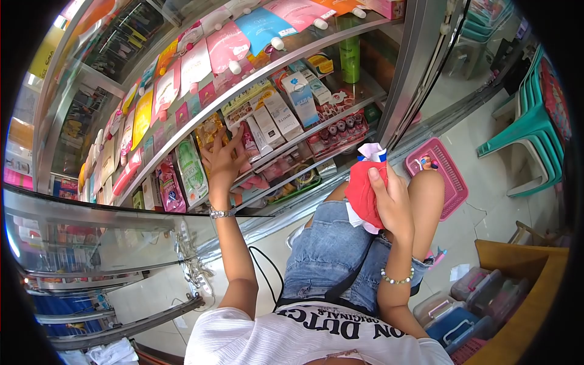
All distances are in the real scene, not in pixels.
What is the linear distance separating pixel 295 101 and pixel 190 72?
0.174 meters

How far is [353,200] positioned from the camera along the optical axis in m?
0.262

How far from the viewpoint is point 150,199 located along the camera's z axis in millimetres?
438

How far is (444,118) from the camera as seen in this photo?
0.659 metres

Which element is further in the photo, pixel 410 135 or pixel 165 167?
pixel 410 135

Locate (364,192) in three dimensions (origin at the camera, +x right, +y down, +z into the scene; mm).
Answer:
(105, 11, 254)

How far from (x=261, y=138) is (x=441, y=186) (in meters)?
0.387

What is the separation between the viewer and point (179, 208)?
0.435 m

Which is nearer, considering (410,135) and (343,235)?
(343,235)

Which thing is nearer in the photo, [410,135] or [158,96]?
[158,96]

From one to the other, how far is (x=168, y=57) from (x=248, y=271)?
0.492 meters

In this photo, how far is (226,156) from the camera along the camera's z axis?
13.29 inches

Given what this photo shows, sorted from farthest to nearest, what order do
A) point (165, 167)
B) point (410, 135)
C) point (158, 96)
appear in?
point (410, 135) > point (165, 167) > point (158, 96)

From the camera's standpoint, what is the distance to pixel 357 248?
38.1cm

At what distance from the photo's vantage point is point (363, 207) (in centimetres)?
26.5

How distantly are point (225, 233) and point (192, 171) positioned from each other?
0.198m

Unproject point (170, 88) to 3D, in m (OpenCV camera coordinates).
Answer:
(-0.189, -0.151, 0.219)

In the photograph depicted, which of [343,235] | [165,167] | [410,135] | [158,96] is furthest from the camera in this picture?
[410,135]

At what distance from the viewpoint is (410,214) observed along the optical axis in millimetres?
231

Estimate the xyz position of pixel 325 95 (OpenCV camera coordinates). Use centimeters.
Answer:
(7.1, -18.6, 35.2)

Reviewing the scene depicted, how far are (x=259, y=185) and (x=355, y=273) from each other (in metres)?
0.388

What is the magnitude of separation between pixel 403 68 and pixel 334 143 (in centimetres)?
28.9

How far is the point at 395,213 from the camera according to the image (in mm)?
229
